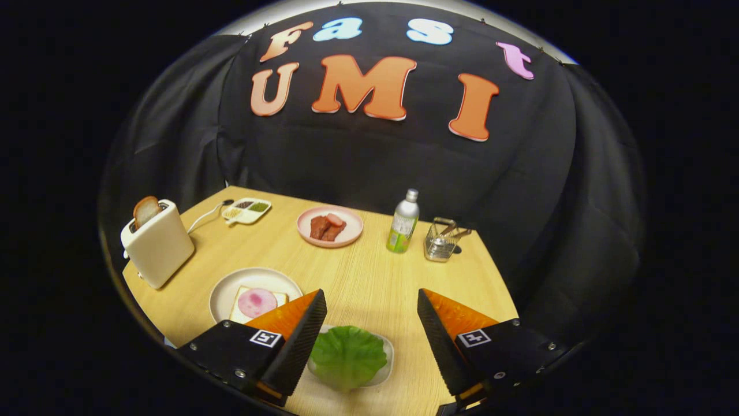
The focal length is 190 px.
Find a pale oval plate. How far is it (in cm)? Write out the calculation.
Pixel: (350, 233)
Edge pixels: (297, 226), (362, 226)
Size in the image = 362 - 297 = 65 px
Real size ~ 20.2 cm
Depth = focal length * real size / size in the image = 190 * 20.2 / 65 = 59.0 cm
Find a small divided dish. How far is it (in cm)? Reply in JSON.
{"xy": [247, 210], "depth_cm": 55.7}
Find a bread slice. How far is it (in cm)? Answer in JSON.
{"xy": [237, 316], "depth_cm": 22.0}
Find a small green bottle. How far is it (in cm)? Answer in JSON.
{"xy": [406, 210], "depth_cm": 44.3}
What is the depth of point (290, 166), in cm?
79.3
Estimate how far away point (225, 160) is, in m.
0.813
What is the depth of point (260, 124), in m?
0.704
